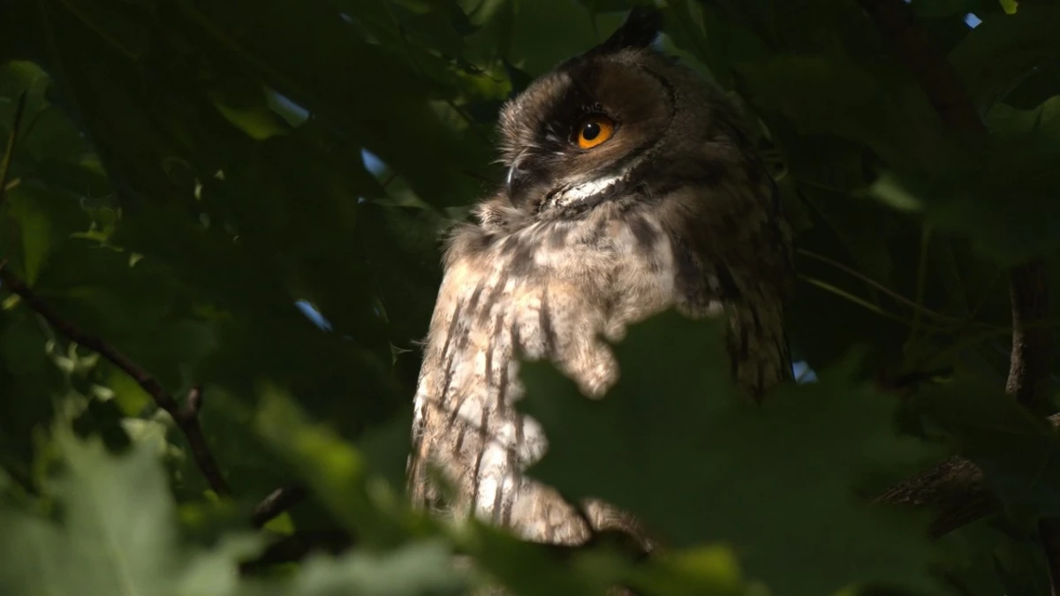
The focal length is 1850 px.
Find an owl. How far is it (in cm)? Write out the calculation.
Location: (594, 268)
Edge pixels: (455, 515), (705, 82)
Size in pixels = √((705 − 455)² + (515 − 82)²) = 500 px
Real size ≈ 25.3 cm
Distance from the camera = focal length × real size / size in pixels = 1850 × 25.3 / 500 = 93.6 cm
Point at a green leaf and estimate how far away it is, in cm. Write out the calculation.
Location: (733, 453)
Edge pixels: (524, 376), (927, 545)
Size in pixels = √((927 − 524)² + (545 − 376)²) = 437 px
Real size ≈ 13.4 cm
Distance from the camera = focal length × real size / size in pixels = 1850 × 13.4 / 437 = 56.7 cm
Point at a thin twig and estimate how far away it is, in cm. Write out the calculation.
Location: (885, 289)
Edge pixels: (796, 251), (989, 325)
Size in pixels = √((989 − 796)² + (325 − 251)²) = 207 px
Real size ≈ 9.4 cm
Distance from the camera = focal length × real size / size in pixels = 1850 × 9.4 / 207 = 84.0 cm
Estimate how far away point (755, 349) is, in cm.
90.5
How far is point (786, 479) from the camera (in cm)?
57.1
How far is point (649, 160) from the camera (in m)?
1.017
